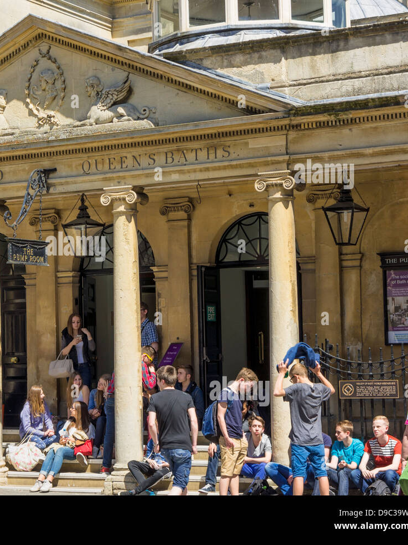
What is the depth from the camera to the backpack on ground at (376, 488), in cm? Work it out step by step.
Opposite edges: (364, 492), (392, 492)
Real size across the line of sight ~ 31.1 cm
Size in the image = 392 - 364 = 28 px
Focal length ~ 1030 px
Depth = focal length * real size / size in the image = 1030 * 31.1 / 28 = 1144.0 cm
